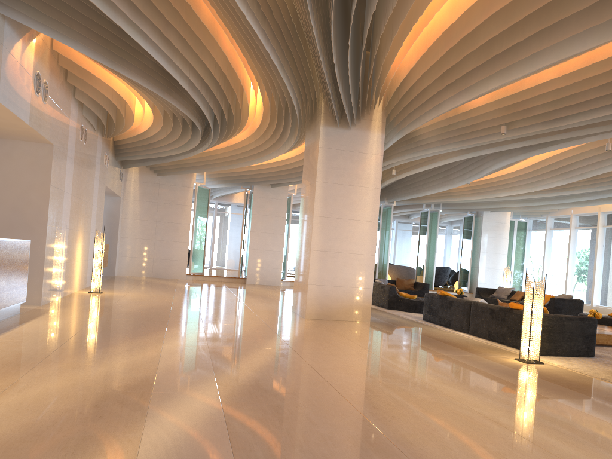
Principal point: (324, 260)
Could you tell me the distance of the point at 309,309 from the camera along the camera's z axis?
31.6 feet

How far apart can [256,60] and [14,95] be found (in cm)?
306

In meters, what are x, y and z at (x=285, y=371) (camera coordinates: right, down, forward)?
(-0.38, 1.07, 5.12)

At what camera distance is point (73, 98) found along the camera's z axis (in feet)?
31.7

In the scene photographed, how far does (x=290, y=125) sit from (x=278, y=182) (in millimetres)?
7118

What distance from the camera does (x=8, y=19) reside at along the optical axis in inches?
240

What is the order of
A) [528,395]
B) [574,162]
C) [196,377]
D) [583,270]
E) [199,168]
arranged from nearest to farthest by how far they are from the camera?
1. [196,377]
2. [528,395]
3. [574,162]
4. [199,168]
5. [583,270]

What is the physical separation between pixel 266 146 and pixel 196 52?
573 cm

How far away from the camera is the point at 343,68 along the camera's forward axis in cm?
770

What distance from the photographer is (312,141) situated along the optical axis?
1012 cm

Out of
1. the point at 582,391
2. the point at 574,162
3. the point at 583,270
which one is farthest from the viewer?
the point at 583,270

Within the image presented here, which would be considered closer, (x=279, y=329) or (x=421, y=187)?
(x=279, y=329)

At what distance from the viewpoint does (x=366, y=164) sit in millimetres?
9841

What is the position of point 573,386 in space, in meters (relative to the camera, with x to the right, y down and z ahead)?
(2.57, 1.31, 5.46)

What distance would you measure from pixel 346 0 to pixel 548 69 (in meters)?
3.06

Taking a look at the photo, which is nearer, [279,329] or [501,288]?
[279,329]

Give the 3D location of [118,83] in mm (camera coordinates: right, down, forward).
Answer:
(-3868, -3323, 9966)

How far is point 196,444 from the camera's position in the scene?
9.92 feet

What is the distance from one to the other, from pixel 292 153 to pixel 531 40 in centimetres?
962

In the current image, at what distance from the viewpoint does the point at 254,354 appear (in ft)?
19.3

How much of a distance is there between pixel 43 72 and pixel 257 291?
9.04 metres

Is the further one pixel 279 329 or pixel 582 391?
pixel 279 329

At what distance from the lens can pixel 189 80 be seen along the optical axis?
8.15m
